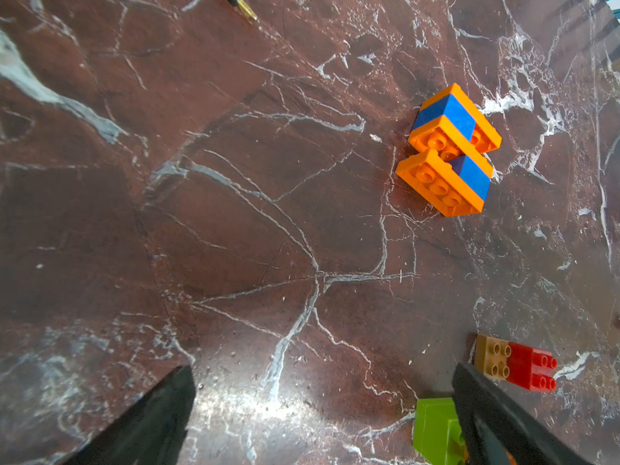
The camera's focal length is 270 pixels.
To line up with the orange-and-blue assembly @ <450, 152>, the gripper must shift right.
Along the gripper's own axes, the green brick @ <435, 429> is offset from the fingertips by 0.08m to the right, 0.11m down and 0.04m forward.
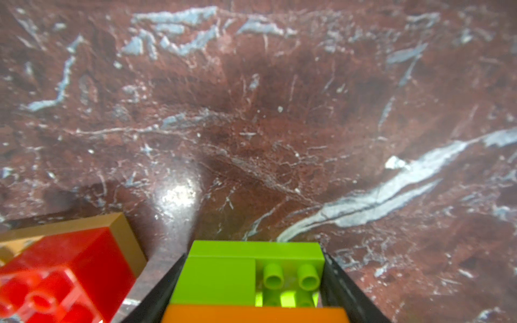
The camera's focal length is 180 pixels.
To line up with the lime green brick @ <220, 275>, the gripper must shift left.
